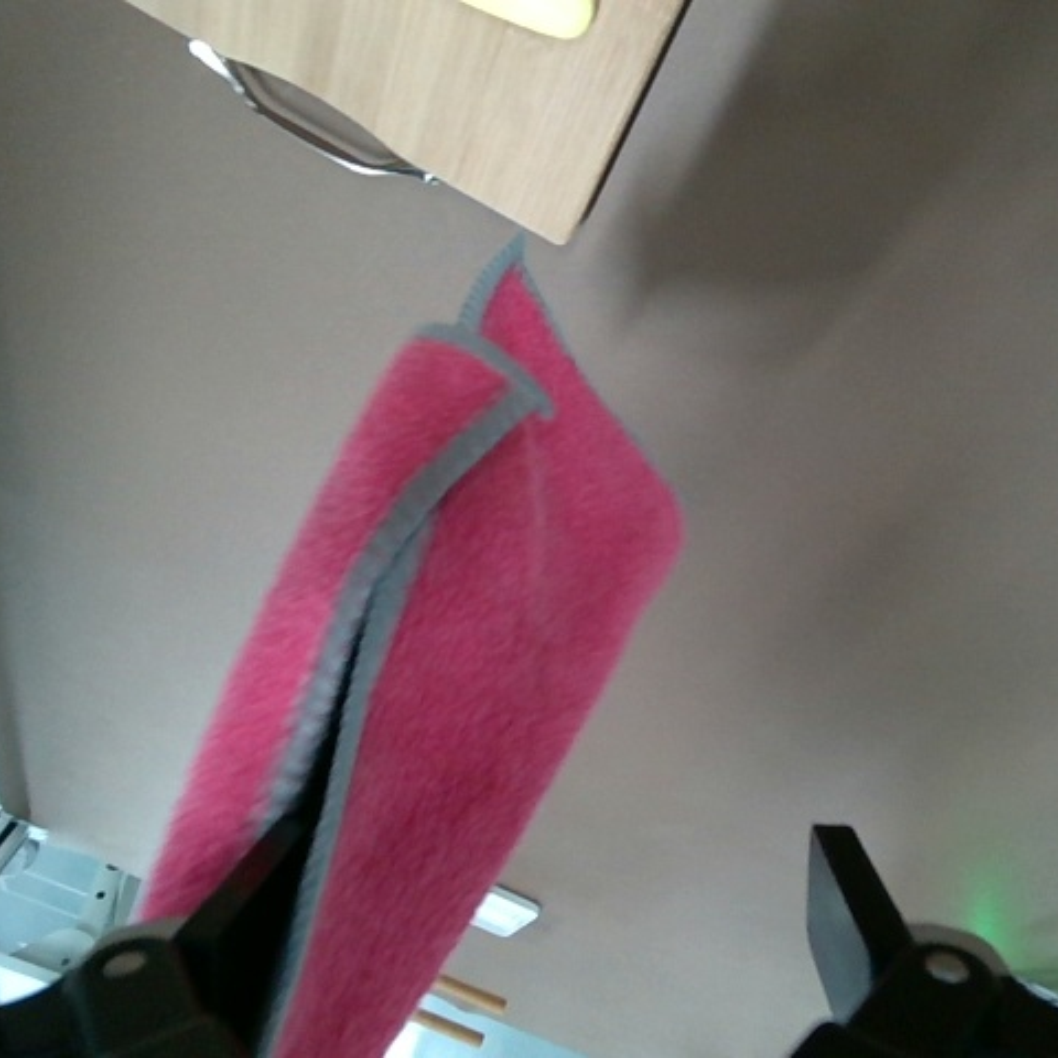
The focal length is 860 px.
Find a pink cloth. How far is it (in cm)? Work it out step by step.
Pixel: (552, 541)
Edge pixels: (275, 584), (568, 747)
Apparent size = √((568 − 275)² + (747 − 584)²) = 335 px
Physical size ≈ 6.7 cm
Depth = focal length × physical size / apparent size = 860 × 6.7 / 335 = 17.2 cm
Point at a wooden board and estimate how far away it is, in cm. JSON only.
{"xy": [508, 111], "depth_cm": 33.6}
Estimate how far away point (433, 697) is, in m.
0.158
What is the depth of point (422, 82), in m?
0.336
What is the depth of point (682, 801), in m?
0.693
